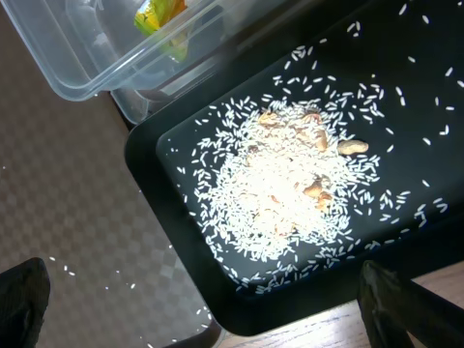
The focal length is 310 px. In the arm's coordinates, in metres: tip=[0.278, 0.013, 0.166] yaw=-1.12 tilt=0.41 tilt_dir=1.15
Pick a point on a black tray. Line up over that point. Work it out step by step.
Black tray: at (449, 43)
Going straight down, the gripper lands at: (256, 190)
Gap right in the picture ≈ 0.127 m
Gap up in the picture ≈ 0.109 m
Picture right, in the arm's axes = (cos(yaw), sin(yaw)) = (cos(-1.12), sin(-1.12)) = (0.436, -0.900)
Picture up, in the arm's axes = (-sin(yaw), cos(yaw)) = (0.900, 0.436)
Move = gap right × picture right + gap up × picture up = 0.127 × (0.436, -0.900) + 0.109 × (0.900, 0.436) = (0.153, -0.067) m
New position = tip + move = (0.278, 0.013) + (0.153, -0.067) = (0.431, -0.054) m
Distance to move = √(0.153² + (-0.067)²) = 0.167 m
Lined up before moving (within 0.02 m)? 0.167 ≥ 0.02, so no
